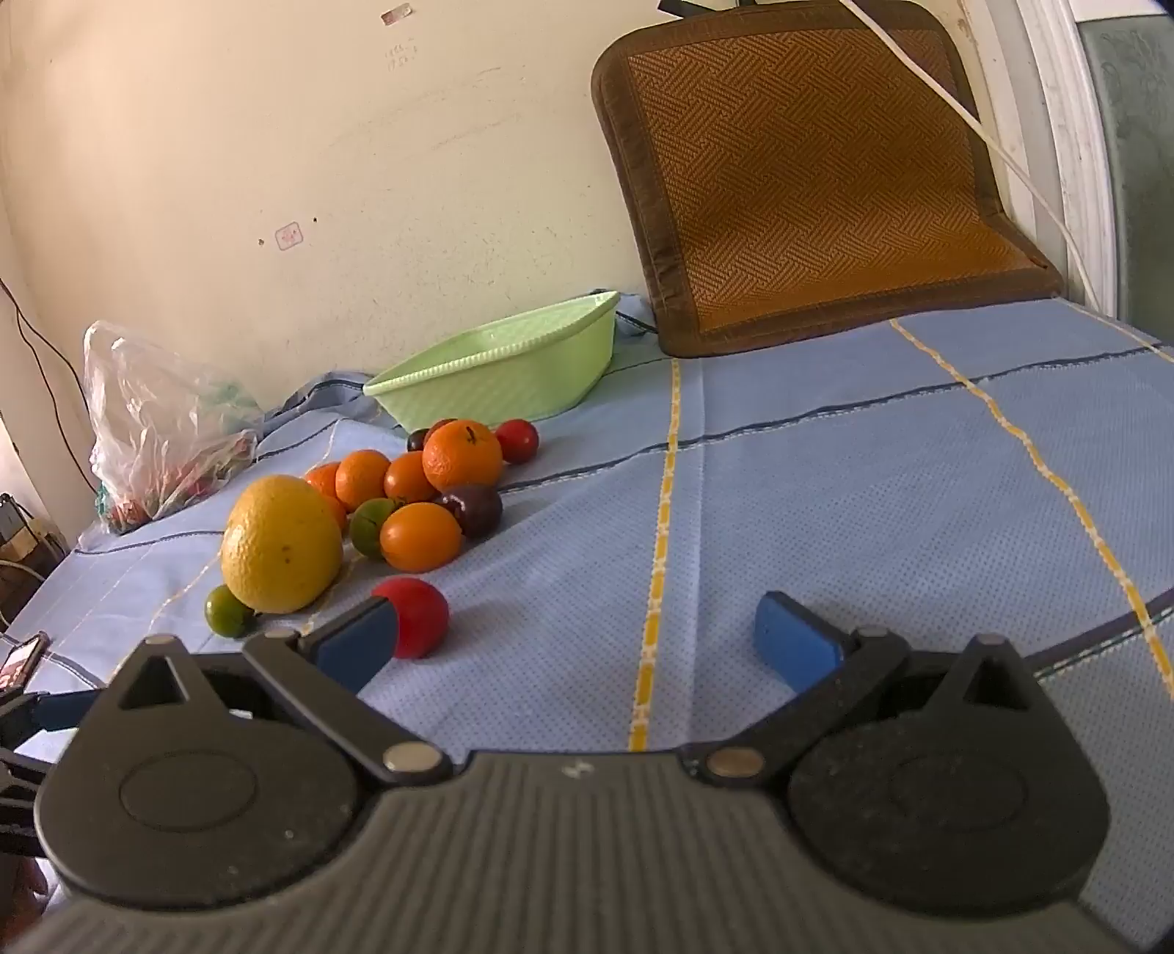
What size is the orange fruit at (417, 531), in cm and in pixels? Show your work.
True size ≈ 3.0 cm
Edge pixels: (407, 504), (432, 568)
Size in the image = sqrt((432 - 407)^2 + (568 - 504)^2) = 69 px
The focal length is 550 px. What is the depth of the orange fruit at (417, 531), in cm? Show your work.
Depth = focal length * true size / size in the image = 550 * 3.0 / 69 = 23.9 cm
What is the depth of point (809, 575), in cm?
16.1
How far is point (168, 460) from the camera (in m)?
0.488
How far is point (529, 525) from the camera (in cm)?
24.1
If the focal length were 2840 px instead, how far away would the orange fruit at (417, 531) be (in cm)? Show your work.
Depth = focal length * true size / size in the image = 2840 * 3.0 / 69 = 123.5 cm
